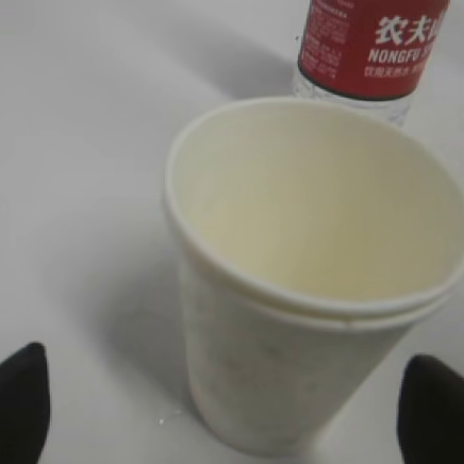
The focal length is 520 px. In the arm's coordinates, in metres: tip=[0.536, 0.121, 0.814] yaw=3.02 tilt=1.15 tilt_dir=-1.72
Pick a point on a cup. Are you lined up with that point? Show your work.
Cup: pixel (307, 318)
Where the gripper would land if lowered vertically: (226, 405)
Offset right in the picture ≈ 0.014 m
Offset up in the picture ≈ 0.001 m
Picture right, in the arm's axes = (cos(yaw), sin(yaw)) = (cos(3.02), sin(3.02)) = (-0.993, 0.121)
Picture up, in the arm's axes = (-sin(yaw), cos(yaw)) = (-0.121, -0.993)
Move = offset right × picture right + offset up × picture up = 0.014 × (-0.993, 0.121) + 0.001 × (-0.121, -0.993) = (-0.014, 0.001) m
Goal = tip + move = (0.536, 0.121) + (-0.014, 0.001) = (0.522, 0.122) m
Distance to move = √((-0.014)² + 0.001²) = 0.014 m
Lined up (within 0.02 m)? 0.014 < 0.02, so yes
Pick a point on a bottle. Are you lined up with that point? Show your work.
Bottle: pixel (365, 48)
Where the gripper would land if lowered vertically: (226, 405)
Offset right in the picture ≈ 0.064 m
Offset up in the picture ≈ 0.172 m
Picture right, in the arm's axes = (cos(yaw), sin(yaw)) = (cos(3.02), sin(3.02)) = (-0.993, 0.121)
Picture up, in the arm's axes = (-sin(yaw), cos(yaw)) = (-0.121, -0.993)
Move = offset right × picture right + offset up × picture up = 0.064 × (-0.993, 0.121) + 0.172 × (-0.121, -0.993) = (-0.084, -0.163) m
Goal = tip + move = (0.536, 0.121) + (-0.084, -0.163) = (0.452, -0.042) m
Distance to move = √((-0.084)² + (-0.163)²) = 0.183 m
Lined up (within 0.02 m)? 0.183 ≥ 0.02, so no
